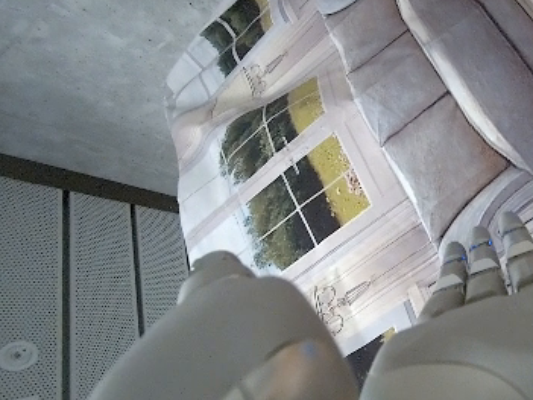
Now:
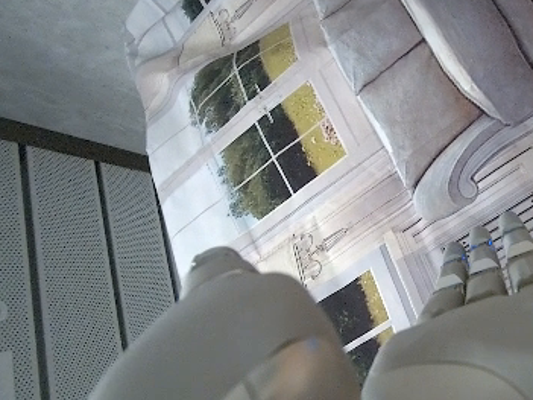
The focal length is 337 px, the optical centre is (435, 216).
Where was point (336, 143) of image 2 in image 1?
[360, 194]
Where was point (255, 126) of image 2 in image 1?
[281, 178]
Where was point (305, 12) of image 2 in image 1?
[333, 67]
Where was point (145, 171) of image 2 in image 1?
[176, 213]
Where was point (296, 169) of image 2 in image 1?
[320, 220]
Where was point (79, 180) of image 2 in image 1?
[115, 223]
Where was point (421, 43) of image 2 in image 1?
[446, 95]
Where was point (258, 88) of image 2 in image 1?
[286, 140]
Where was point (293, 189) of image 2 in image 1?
[317, 240]
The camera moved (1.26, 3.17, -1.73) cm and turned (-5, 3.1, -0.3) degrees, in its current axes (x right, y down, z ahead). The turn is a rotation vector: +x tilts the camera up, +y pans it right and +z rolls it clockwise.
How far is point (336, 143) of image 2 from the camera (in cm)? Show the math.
In image 1: (360, 194)
Lens distortion: small, but non-square pixels can throw off triangulation
Depth ~ 60.0 cm
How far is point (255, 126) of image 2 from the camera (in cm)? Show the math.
In image 1: (281, 178)
Lens distortion: small, but non-square pixels can throw off triangulation
Depth ~ 63.4 cm
